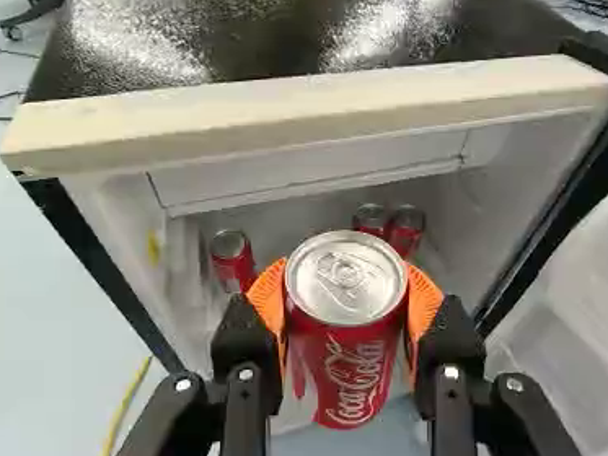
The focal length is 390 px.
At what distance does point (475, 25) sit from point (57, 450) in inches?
40.50

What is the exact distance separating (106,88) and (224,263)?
31.6 centimetres

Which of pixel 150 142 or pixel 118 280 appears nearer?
pixel 150 142

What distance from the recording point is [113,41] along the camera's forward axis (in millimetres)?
313

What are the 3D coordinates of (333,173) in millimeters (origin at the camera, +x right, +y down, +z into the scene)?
(32, -58, 411)

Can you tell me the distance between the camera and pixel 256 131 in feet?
0.83

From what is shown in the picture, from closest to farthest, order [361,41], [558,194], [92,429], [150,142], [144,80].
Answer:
1. [150,142]
2. [144,80]
3. [361,41]
4. [558,194]
5. [92,429]

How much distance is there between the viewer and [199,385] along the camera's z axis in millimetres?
130

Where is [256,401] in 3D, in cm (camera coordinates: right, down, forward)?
(-1.4, 5.2, 12.2)

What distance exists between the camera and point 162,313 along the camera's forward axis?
393mm

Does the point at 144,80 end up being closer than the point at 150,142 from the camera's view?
No

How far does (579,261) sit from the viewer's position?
324 mm

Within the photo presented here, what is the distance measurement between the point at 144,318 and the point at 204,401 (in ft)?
0.98

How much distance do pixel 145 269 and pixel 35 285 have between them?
3.080ft

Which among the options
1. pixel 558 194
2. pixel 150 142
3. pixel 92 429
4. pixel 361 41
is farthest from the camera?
pixel 92 429

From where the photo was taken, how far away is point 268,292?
0.16 m

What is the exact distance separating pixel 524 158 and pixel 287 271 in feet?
1.20

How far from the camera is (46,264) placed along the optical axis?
3.722 feet

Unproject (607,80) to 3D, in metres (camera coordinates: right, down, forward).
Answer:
(0.243, -0.118, 0.283)

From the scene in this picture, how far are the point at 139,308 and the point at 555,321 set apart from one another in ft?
1.36

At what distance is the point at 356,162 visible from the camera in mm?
406

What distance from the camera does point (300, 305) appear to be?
14.3 cm

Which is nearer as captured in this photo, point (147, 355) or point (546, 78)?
point (546, 78)
